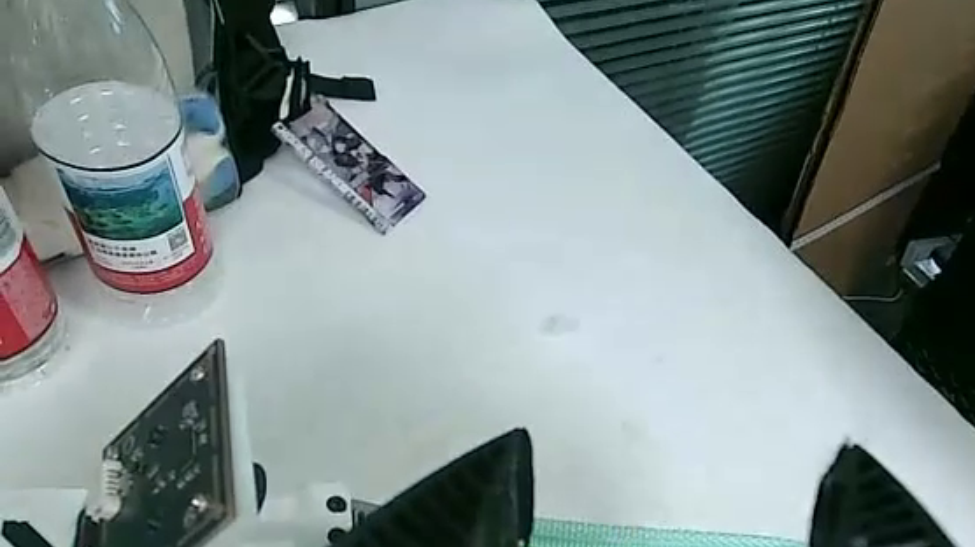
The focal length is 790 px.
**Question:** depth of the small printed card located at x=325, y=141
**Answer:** ~553 mm

